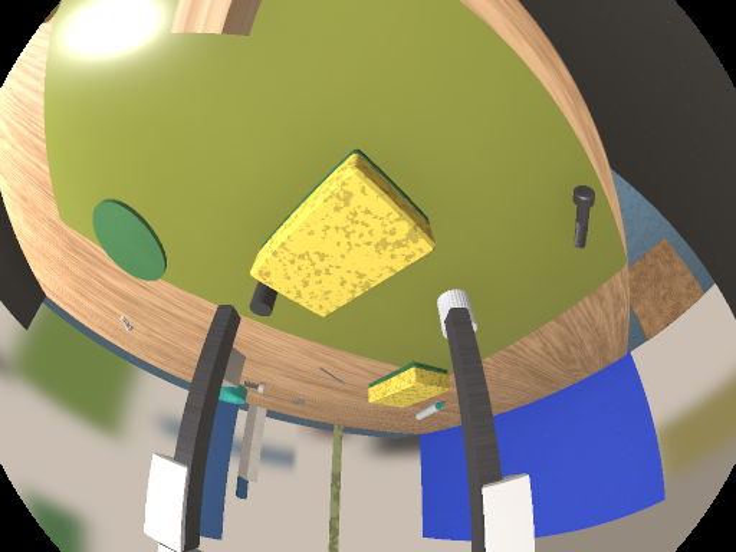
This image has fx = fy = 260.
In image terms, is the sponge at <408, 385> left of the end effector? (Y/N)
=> N
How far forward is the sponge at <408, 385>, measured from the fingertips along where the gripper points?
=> 27 mm
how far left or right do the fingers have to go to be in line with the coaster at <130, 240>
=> left by 187 mm
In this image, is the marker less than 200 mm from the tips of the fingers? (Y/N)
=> N
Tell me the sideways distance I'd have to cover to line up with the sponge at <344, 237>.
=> right by 3 mm
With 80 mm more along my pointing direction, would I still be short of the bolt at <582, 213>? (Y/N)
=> N
